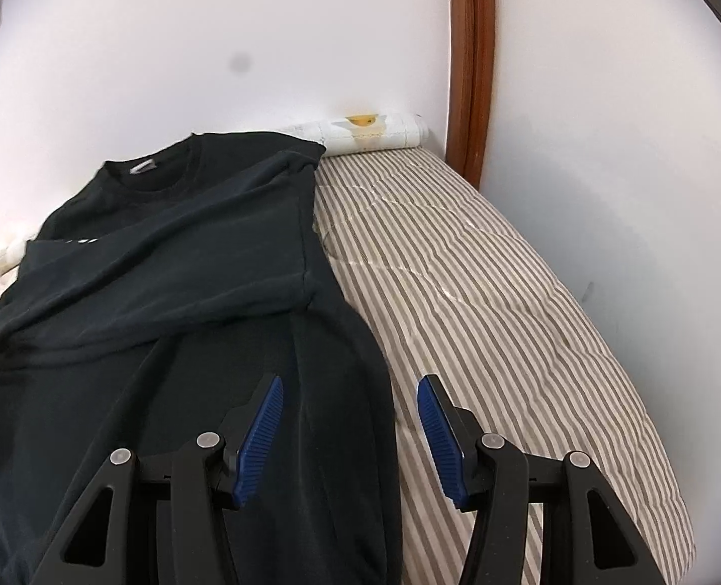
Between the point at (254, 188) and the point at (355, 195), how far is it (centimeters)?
Somewhere around 12.1 centimeters.
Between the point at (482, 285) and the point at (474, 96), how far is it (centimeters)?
Somewhere around 38.5 centimeters.
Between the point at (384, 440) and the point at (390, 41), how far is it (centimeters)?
Somewhere around 54.2 centimeters.
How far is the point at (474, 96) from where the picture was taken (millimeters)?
Close to 427 millimeters.
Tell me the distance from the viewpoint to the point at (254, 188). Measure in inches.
Depth: 13.2 inches.
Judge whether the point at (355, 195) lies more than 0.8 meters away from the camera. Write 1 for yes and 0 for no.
0
